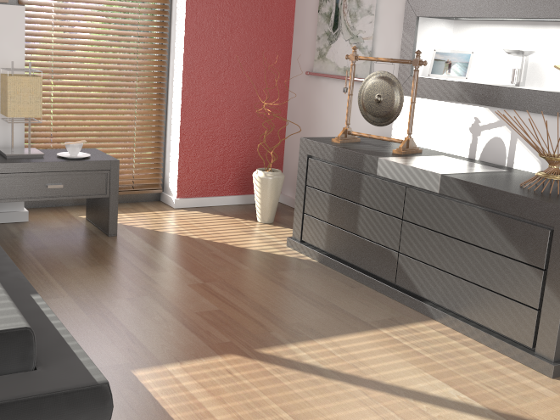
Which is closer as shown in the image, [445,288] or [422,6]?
[445,288]

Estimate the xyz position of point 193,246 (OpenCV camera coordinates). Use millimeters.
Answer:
(-465, 195, 4003)

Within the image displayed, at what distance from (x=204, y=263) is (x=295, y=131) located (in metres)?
1.63

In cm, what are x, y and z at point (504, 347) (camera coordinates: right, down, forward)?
(84, 52, 291)

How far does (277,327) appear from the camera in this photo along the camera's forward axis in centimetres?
298

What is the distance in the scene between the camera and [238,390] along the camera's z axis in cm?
243

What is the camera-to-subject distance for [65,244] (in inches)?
151

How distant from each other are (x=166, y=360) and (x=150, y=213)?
7.04 ft

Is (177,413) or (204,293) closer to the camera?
(177,413)

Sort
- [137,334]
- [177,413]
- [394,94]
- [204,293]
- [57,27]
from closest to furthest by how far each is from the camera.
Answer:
[177,413], [137,334], [204,293], [394,94], [57,27]

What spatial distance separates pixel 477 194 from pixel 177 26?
8.02 ft

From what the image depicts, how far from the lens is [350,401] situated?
243 centimetres

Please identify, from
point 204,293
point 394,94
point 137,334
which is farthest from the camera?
point 394,94

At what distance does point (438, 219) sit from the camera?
319 cm

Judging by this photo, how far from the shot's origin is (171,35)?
476cm

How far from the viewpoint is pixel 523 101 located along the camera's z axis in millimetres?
3461

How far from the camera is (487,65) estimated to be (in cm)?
397

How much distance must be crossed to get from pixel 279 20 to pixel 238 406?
3198 mm

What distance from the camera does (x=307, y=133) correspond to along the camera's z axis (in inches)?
195

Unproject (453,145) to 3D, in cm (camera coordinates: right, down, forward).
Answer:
(87, -33, 386)

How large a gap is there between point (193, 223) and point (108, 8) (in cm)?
141

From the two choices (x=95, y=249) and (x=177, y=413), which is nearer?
(x=177, y=413)

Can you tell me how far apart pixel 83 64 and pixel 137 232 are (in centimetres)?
113
